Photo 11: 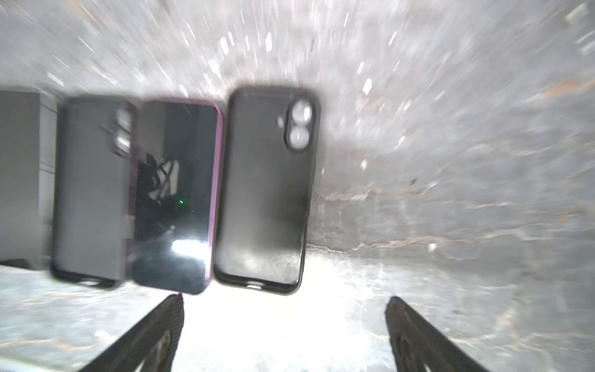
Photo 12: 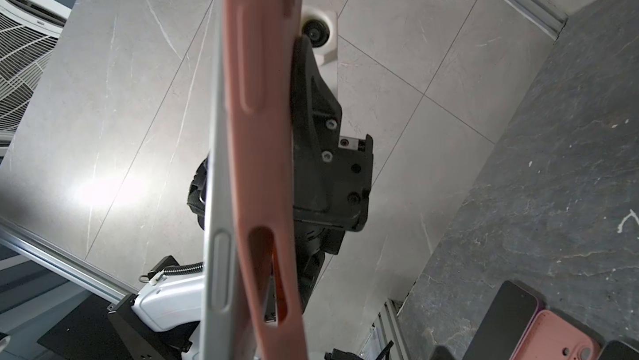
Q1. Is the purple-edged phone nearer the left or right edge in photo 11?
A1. left

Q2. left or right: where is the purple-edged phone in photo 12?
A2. right

